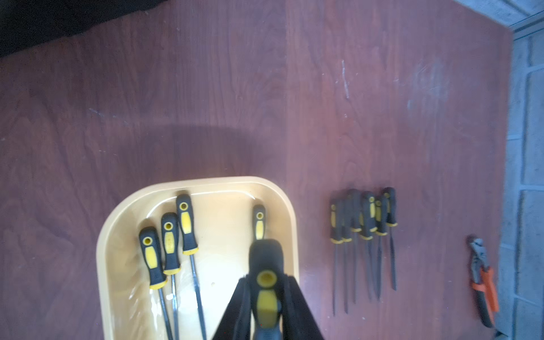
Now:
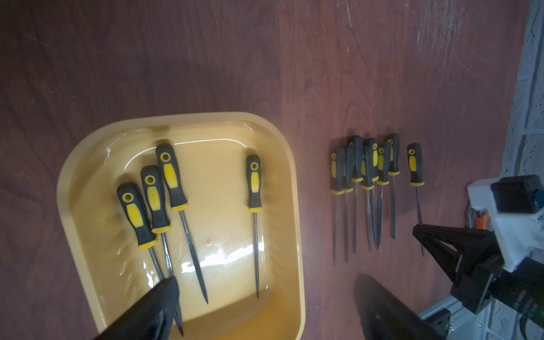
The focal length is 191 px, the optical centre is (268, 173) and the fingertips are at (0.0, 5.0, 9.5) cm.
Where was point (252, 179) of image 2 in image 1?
[257, 227]
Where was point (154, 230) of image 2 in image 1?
[166, 271]
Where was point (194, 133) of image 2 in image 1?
[209, 186]
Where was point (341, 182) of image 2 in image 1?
[340, 232]
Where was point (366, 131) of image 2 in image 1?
[363, 184]
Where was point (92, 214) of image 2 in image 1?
[117, 256]
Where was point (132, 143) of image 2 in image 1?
[158, 194]
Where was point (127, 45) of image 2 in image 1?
[163, 115]
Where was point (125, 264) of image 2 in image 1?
[137, 302]
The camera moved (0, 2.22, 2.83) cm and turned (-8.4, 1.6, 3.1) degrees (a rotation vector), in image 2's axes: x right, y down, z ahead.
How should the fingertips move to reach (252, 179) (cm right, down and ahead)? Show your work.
Same point in image 1: (257, 227)
Lens distortion: small, but non-square pixels can throw off triangulation
Estimated depth ≈ 21.2 cm
Right of the camera = (x − centre x) × depth / focal length = (252 − 268) × 21.2 / 191 = -1.8 cm
Down from the camera = (y − centre y) × depth / focal length = (179 − 173) × 21.2 / 191 = 0.7 cm
From the fingertips = (right, down, depth) − fingertips = (-1.8, 0.7, 21.2) − (0.0, 5.0, 9.5) = (-1.8, -4.3, 11.7) cm
Between the fingers? no
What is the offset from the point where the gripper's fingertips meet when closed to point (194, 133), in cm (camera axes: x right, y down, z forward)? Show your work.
Same point in image 1: (209, 186)
Lens distortion: small, but non-square pixels can throw off triangulation
Estimated depth ≈ 19.1 cm
Right of the camera ≈ -7.4 cm
Down from the camera ≈ -3.8 cm
From the fingertips = (right, down, depth) − fingertips = (-7.4, -3.8, 19.1) − (0.0, 5.0, 9.5) = (-7.4, -8.8, 9.6) cm
Between the fingers? no
